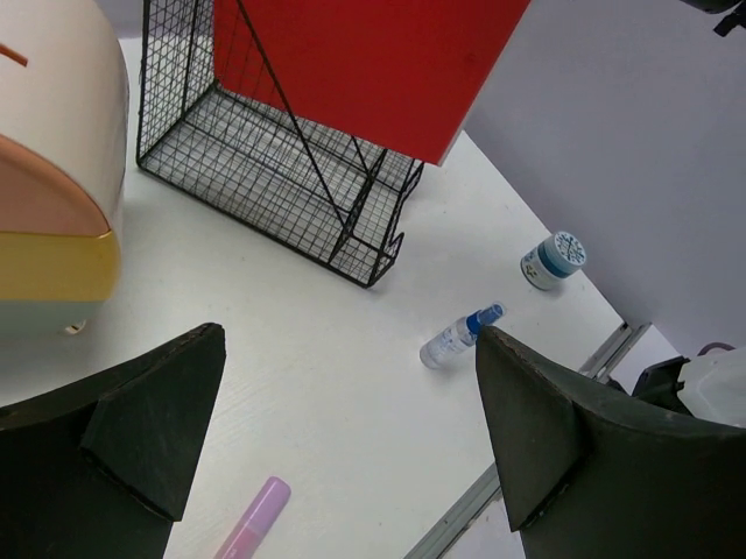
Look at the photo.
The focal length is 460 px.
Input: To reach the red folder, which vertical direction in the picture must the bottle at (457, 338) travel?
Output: up
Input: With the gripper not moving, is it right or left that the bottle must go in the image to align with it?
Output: left
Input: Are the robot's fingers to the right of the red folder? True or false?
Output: False
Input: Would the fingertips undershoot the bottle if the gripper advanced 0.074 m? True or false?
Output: True
